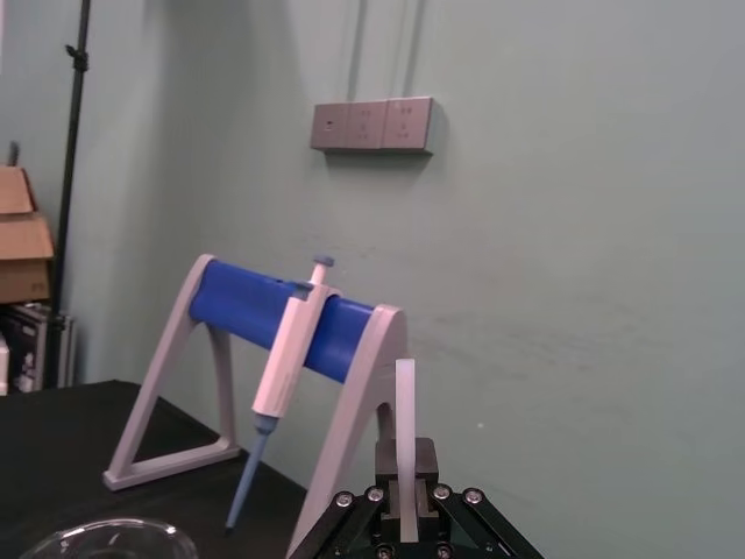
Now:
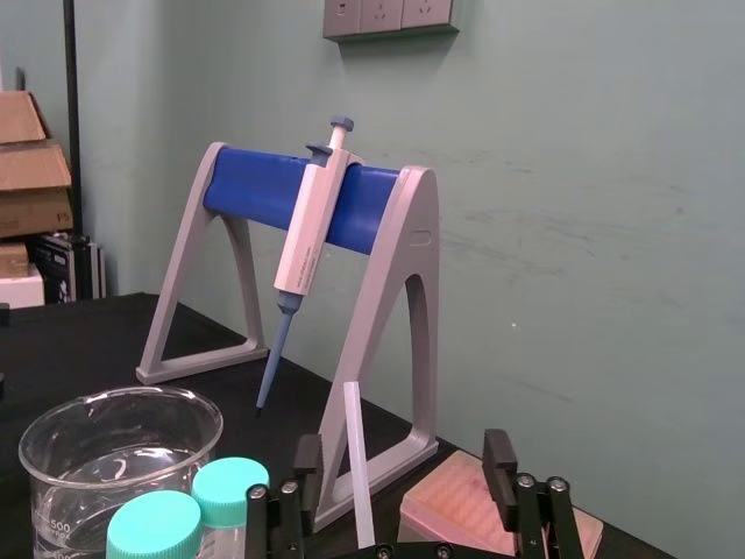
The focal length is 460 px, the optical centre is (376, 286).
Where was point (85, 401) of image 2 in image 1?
[61, 536]
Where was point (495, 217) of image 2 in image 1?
[463, 322]
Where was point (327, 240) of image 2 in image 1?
[305, 365]
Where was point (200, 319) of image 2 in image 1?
[173, 412]
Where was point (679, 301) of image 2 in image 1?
[631, 412]
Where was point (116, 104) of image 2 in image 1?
[107, 184]
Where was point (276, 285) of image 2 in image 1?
[254, 408]
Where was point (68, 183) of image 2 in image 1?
[48, 255]
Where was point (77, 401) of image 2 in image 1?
[54, 537]
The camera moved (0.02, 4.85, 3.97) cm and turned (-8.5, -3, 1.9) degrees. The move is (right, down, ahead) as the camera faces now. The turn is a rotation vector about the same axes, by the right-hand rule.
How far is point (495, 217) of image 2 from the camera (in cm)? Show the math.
Same point in image 1: (463, 322)
Lens distortion: small
Without the rotation = (463, 322) rotated by (8.5, 3, -1.9) degrees = (488, 250)
Shift in y = 250 - 217 = 33 px
Pixels from centre = 250 - 286 = -36 px
Depth = (focal length * move down - pixels from centre * move ahead) / shift = (460 * 4.85 - (-36) * 3.97) / 33 = (2231 - (-142.92)) / 33 = 2373.92 / 33 = 71.9 cm
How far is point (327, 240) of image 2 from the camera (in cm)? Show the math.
Same point in image 1: (305, 365)
Lens distortion: small
Without the rotation = (305, 365) rotated by (8.5, 3, -1.9) degrees = (332, 298)
Shift in y = 298 - 240 = 58 px
Pixels from centre = 298 - 286 = 12 px
Depth = (focal length * move down - pixels from centre * move ahead) / shift = (460 * 4.85 - 12 * 3.97) / 58 = (2231 - 47.64) / 58 = 2183.36 / 58 = 37.6 cm
